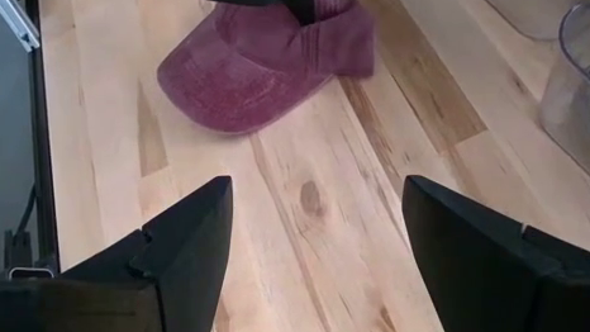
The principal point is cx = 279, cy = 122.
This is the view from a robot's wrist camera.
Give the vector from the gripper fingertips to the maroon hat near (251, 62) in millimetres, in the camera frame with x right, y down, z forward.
-42, -70, 253
